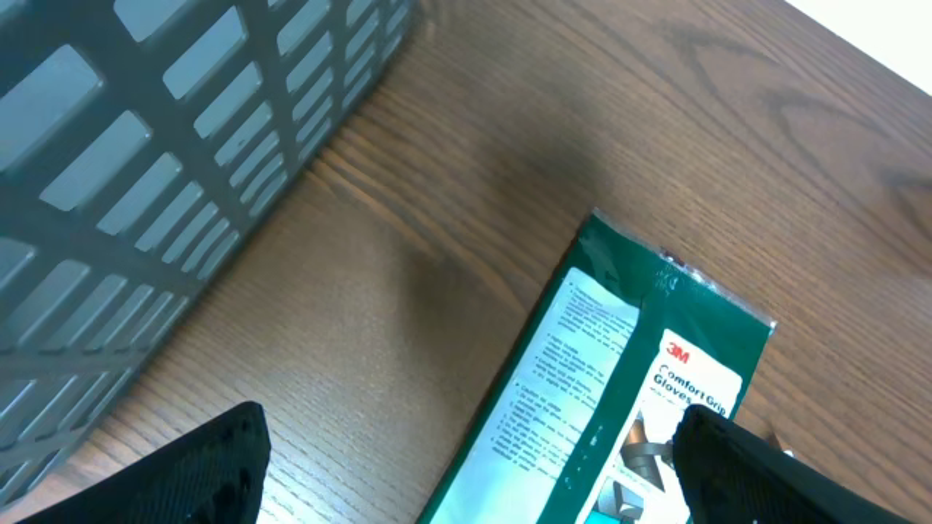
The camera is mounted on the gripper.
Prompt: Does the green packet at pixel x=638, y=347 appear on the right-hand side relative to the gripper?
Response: yep

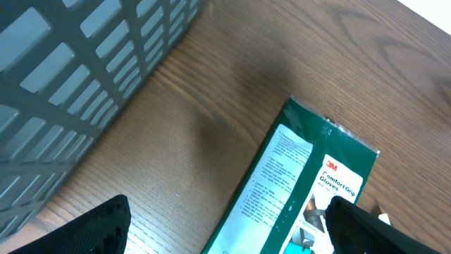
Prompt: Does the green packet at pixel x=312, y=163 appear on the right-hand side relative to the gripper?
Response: yep

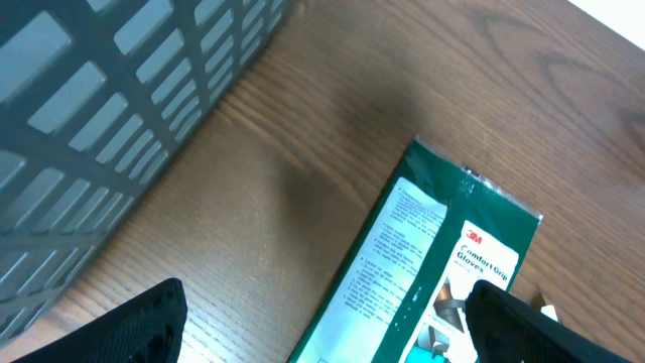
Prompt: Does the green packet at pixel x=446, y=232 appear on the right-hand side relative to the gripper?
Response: yep

